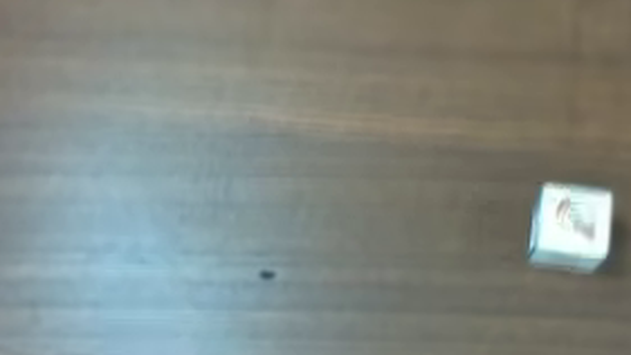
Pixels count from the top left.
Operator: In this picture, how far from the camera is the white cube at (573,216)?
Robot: about 318 millimetres
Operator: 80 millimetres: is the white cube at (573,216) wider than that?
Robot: no
